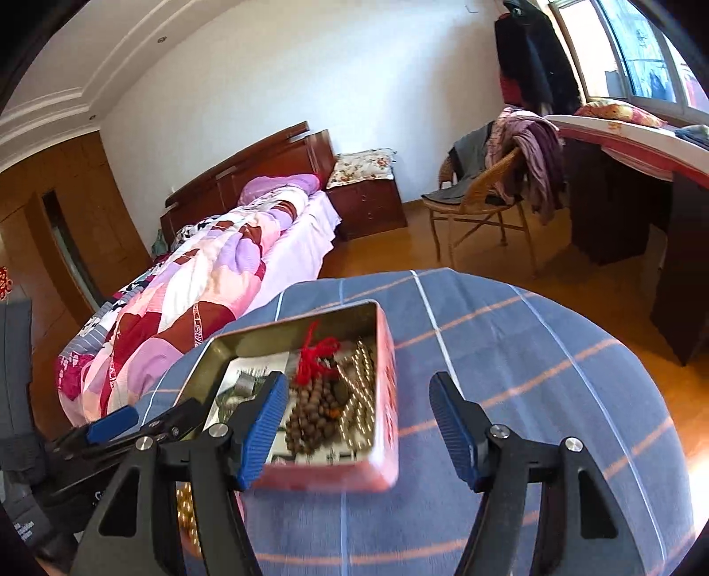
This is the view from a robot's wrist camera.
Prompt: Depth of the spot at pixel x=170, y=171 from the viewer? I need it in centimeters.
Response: 217.0 centimeters

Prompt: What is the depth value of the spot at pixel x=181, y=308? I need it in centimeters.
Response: 73.6 centimeters

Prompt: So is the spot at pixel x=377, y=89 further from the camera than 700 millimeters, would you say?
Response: Yep

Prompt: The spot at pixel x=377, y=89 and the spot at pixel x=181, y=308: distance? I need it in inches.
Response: 84.0 inches

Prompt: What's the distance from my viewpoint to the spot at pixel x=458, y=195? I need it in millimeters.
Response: 1082 millimeters

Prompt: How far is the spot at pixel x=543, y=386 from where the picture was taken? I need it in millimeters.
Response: 153 millimeters

